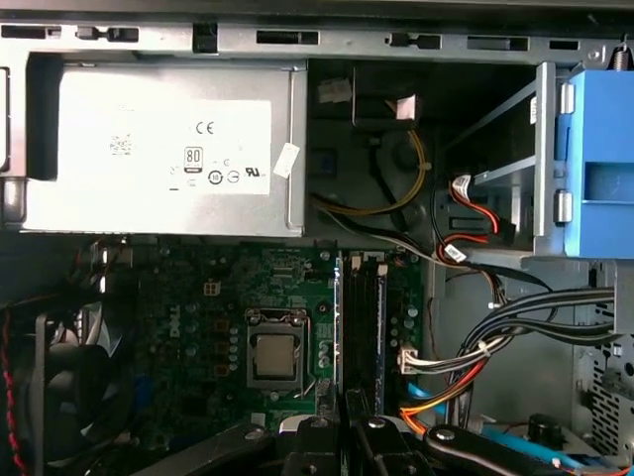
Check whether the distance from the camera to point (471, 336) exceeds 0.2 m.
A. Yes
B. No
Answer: A
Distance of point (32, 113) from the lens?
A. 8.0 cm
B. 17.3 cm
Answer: B
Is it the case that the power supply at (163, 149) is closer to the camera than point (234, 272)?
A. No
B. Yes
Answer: B
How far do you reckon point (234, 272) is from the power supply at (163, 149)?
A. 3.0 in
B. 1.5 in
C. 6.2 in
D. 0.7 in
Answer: C
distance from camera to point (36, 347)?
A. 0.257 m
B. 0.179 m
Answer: B
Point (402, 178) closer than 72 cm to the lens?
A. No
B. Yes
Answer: B
